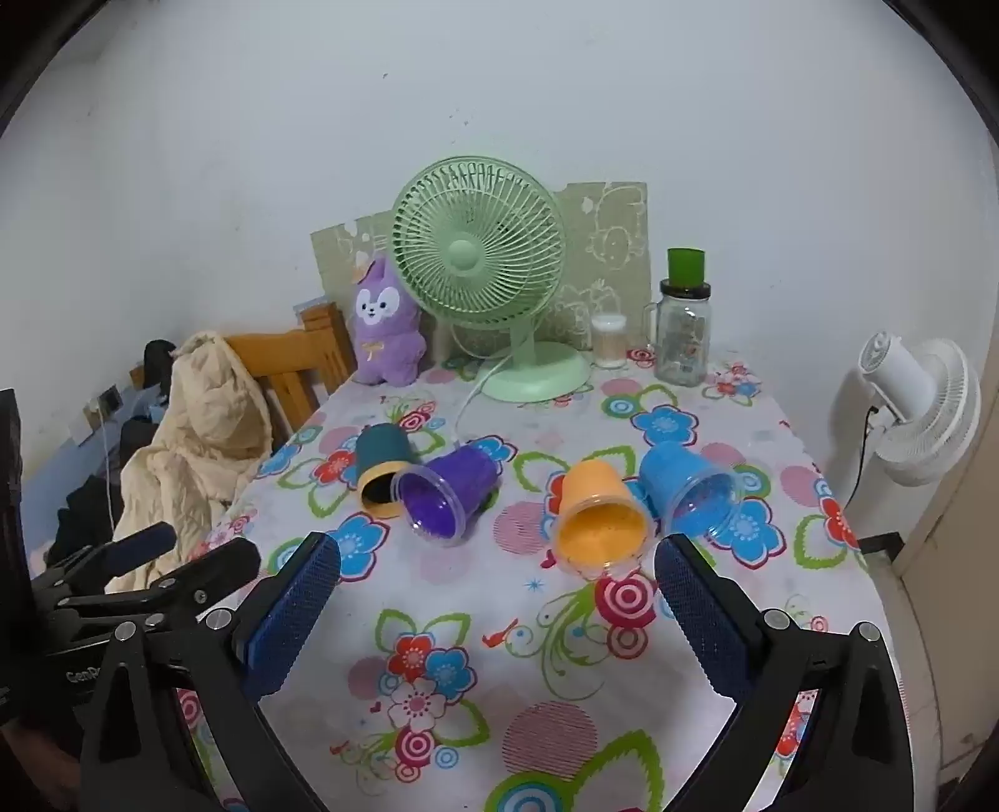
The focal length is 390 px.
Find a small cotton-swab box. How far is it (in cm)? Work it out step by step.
Position in the image: (609, 341)
Opposite edges: (608, 313), (608, 368)
Apparent size = 368 − 313 = 55 px
True size ≈ 8.5 cm
Distance from the camera = focal length × true size ÷ apparent size = 390 × 8.5 ÷ 55 = 60.3 cm
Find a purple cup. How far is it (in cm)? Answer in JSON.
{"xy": [448, 491], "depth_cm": 30.1}
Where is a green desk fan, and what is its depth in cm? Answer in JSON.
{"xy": [481, 269], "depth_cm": 39.5}
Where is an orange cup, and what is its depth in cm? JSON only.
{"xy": [600, 516], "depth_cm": 29.6}
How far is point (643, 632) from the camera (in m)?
0.232
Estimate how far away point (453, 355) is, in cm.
70.4
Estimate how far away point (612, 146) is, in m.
0.452
